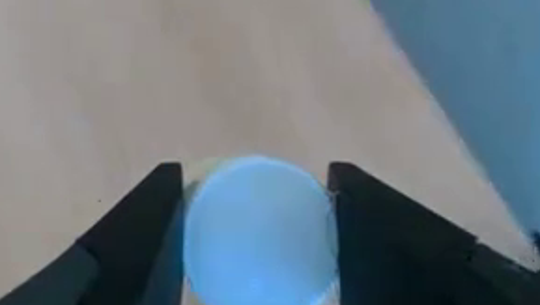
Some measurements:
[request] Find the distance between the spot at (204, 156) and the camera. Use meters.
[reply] 0.203 meters
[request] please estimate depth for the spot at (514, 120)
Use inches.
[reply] 51.7 inches
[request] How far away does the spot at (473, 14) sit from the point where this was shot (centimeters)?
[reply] 137.6 centimeters
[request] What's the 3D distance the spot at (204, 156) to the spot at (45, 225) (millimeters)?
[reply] 56 millimeters
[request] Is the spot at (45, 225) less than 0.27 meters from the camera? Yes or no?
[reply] yes
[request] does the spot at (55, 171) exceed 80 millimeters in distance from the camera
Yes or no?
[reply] yes
